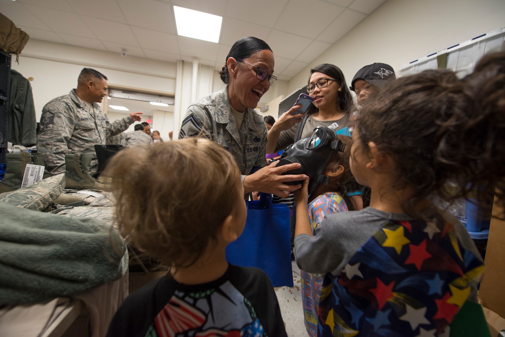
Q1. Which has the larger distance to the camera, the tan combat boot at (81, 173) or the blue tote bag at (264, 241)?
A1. I'd go with the tan combat boot.

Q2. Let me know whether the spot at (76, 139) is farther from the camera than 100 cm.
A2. yes

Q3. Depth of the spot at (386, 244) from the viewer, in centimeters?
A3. Maybe 60.8 cm.

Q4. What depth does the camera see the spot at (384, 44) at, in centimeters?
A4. Its depth is about 224.4 cm.

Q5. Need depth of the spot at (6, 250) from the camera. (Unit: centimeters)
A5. 63.2 cm, roughly.

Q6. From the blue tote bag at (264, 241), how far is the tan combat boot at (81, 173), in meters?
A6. About 1.379 m apart.

